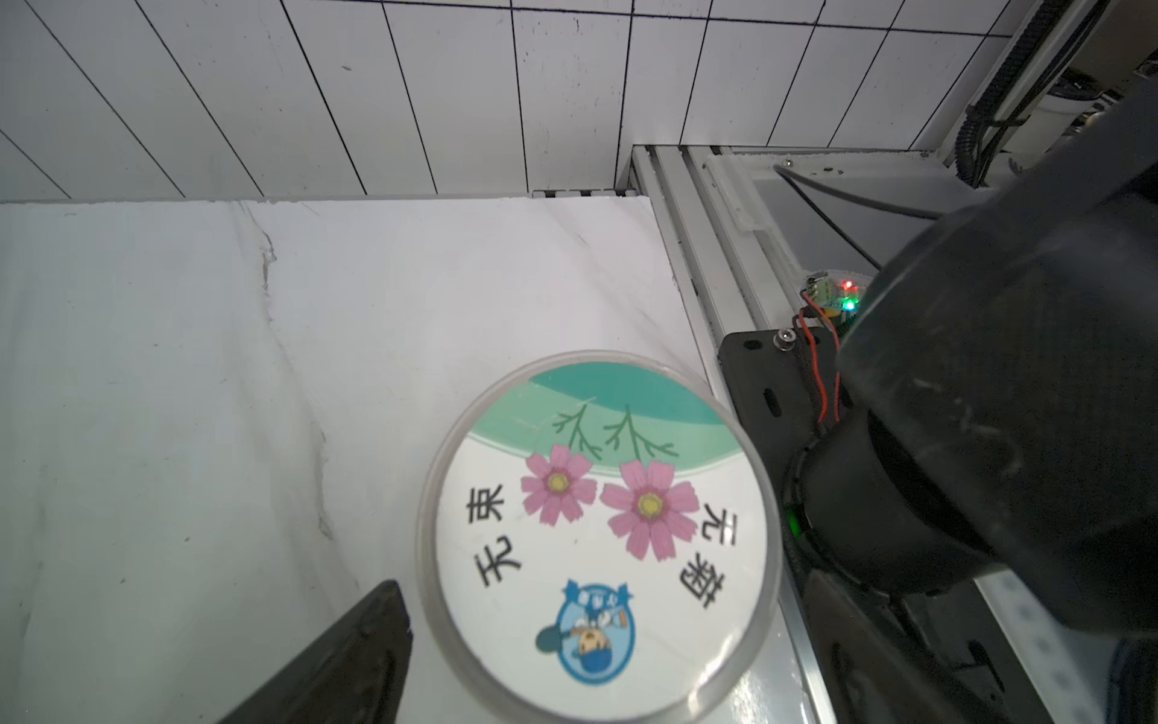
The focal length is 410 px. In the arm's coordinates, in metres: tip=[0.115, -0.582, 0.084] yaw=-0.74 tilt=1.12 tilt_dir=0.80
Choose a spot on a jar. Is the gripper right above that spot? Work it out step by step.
Jar: at (596, 532)
Going straight down, the gripper lands at: (600, 593)
Offset right in the picture ~ -0.002 m
Offset up in the picture ~ 0.009 m
Picture right, in the arm's axes = (cos(yaw), sin(yaw)) = (cos(-0.74), sin(-0.74)) = (0.738, -0.674)
Picture up, in the arm's axes = (-sin(yaw), cos(yaw)) = (0.674, 0.738)
Move = offset right * picture right + offset up * picture up = -0.002 * (0.738, -0.674) + 0.009 * (0.674, 0.738) = (0.005, 0.008) m
New position = tip + move = (0.115, -0.582) + (0.005, 0.008) = (0.120, -0.574) m
Distance to move = sqrt(0.005**2 + 0.008**2) = 0.009 m
Lined up (within 0.02 m)? 0.009 < 0.02, so yes
